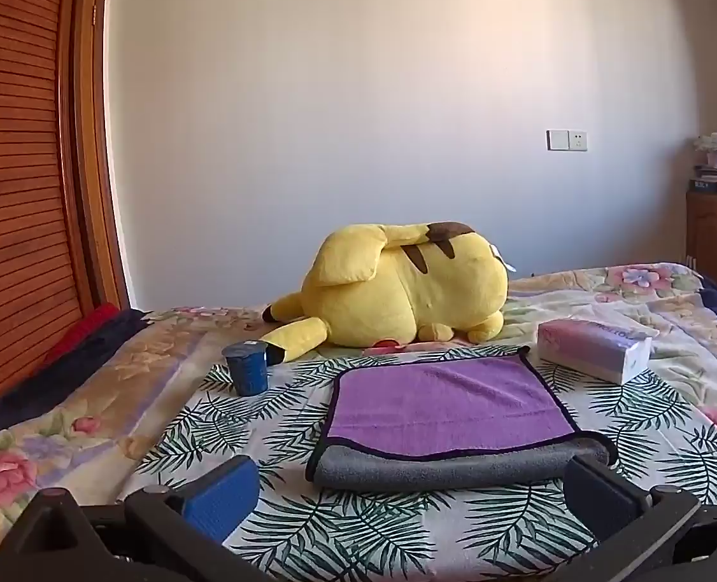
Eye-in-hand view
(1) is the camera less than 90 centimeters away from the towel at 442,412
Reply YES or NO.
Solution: YES
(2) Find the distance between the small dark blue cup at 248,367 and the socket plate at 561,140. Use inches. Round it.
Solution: 64 inches
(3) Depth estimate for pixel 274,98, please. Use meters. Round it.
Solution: 1.79 meters
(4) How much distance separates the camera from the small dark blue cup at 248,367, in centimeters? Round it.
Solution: 65 centimeters
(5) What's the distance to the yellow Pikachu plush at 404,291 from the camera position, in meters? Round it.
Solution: 0.85 meters
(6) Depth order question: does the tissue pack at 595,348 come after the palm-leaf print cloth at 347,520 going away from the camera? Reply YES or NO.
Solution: YES
